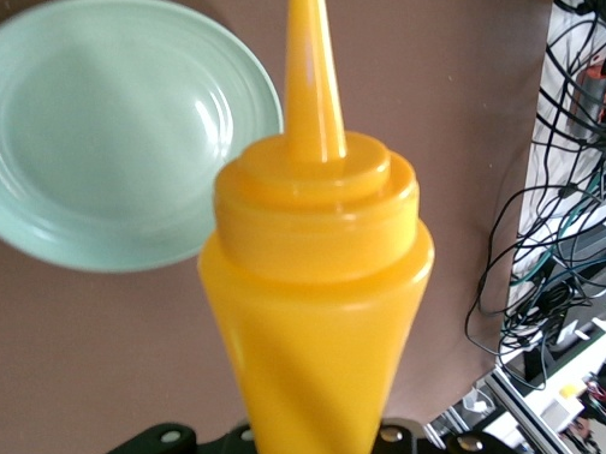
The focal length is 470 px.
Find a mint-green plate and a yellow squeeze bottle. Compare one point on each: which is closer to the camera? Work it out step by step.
Mint-green plate: pixel (123, 97), depth ≈ 29.8 cm
Yellow squeeze bottle: pixel (318, 256), depth ≈ 7.5 cm
Compare the depths: 7.5 < 29.8
Closer: yellow squeeze bottle
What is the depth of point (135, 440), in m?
0.11
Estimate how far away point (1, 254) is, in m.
0.32
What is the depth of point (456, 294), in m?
0.77
